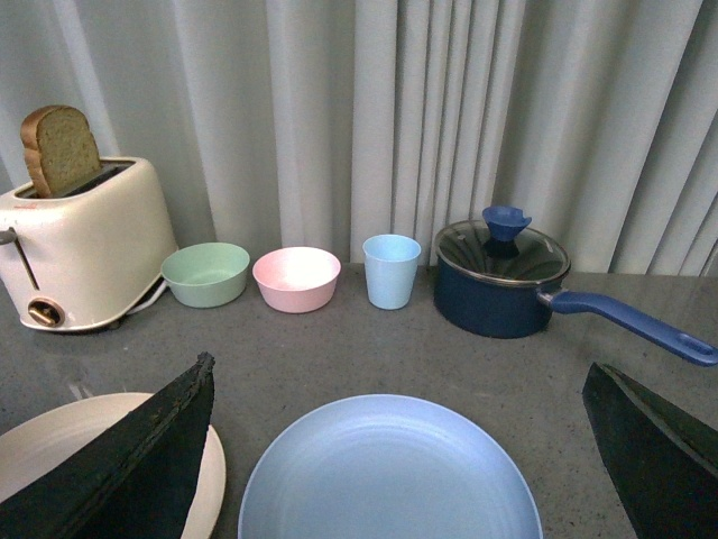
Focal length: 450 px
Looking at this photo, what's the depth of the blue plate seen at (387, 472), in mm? 384mm
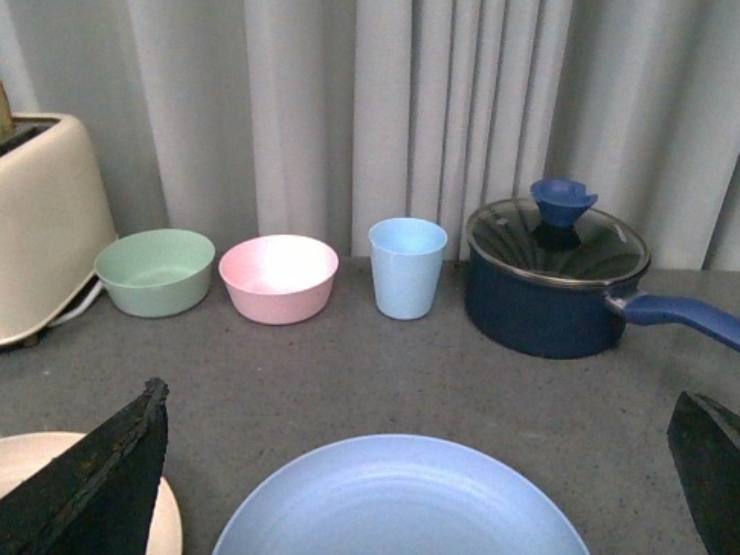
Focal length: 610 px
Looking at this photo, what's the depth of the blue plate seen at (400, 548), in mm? 381mm
